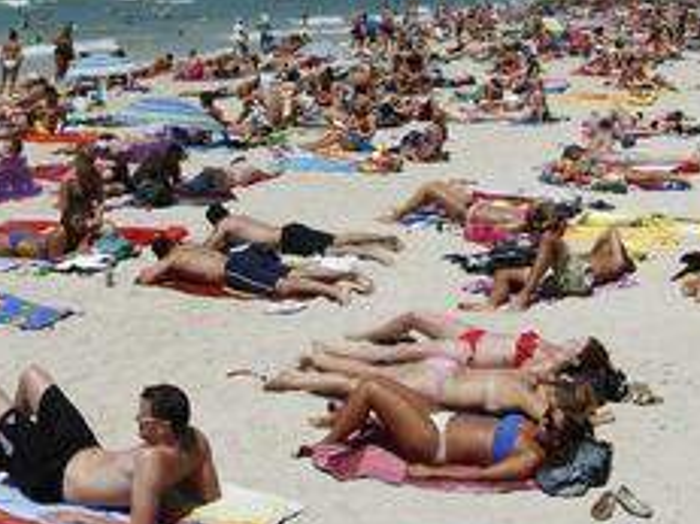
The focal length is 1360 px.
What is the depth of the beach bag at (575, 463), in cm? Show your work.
Edges: (542, 493), (613, 445)
Physical size: about 38.2 cm
Size in the image = sqrt((613 - 542)^2 + (493 - 445)^2) = 86 px
Distance = focal length * physical size / size in the image = 1360 * 38.2 / 86 = 604.1 cm
